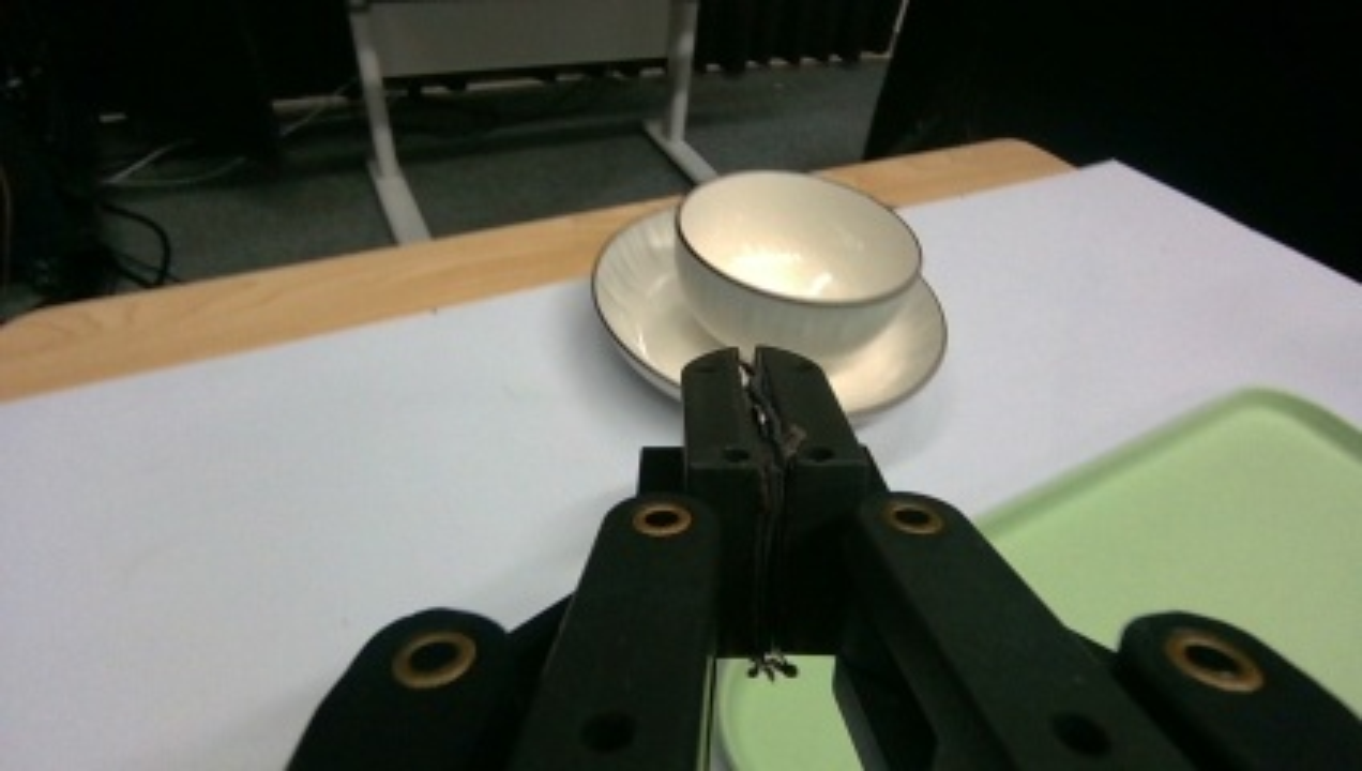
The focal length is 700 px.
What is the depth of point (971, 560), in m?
0.067
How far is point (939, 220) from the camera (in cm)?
50.4
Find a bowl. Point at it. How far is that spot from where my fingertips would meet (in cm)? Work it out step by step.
Where the fingertips would meet: pixel (740, 432), depth ≈ 11.4 cm
Bowl: pixel (798, 252), depth ≈ 36.9 cm
Ahead = object depth − fingertip depth = 36.9 − 11.4 = 25.5 cm
Right of the fingertips ≈ 5.2 cm
Down from the fingertips ≈ -7.8 cm
Straight-line distance = √(ahead² + right² + down²) = √(25.5² + 5.2² + (-7.8)²) = 27.2 cm
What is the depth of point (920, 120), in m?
1.506
